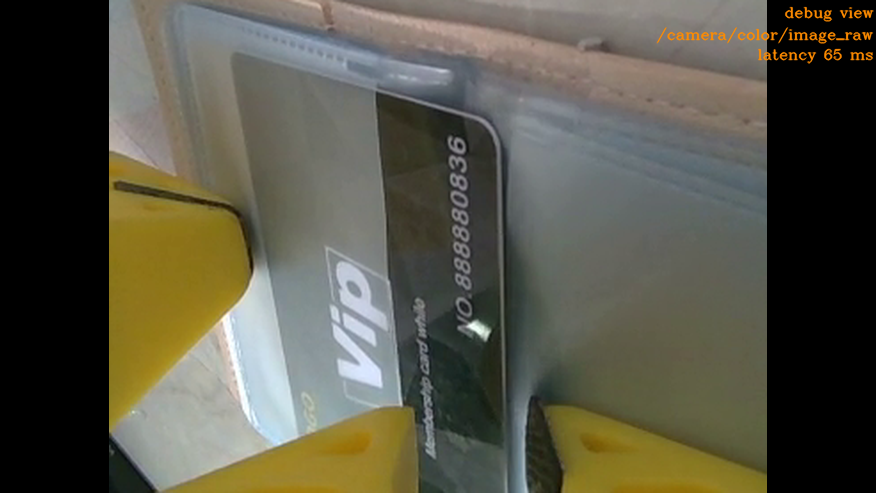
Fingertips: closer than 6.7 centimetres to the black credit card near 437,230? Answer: yes
